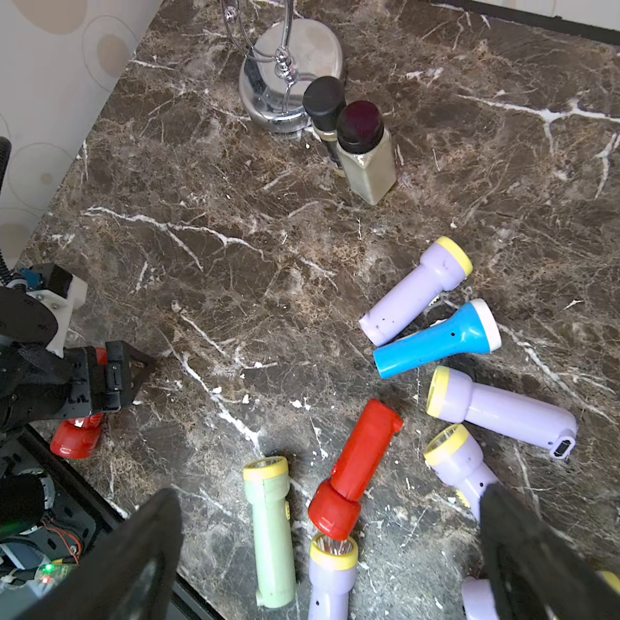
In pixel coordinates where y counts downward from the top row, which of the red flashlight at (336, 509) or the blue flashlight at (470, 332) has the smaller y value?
The blue flashlight
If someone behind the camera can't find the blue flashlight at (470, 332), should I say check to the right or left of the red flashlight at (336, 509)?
Right
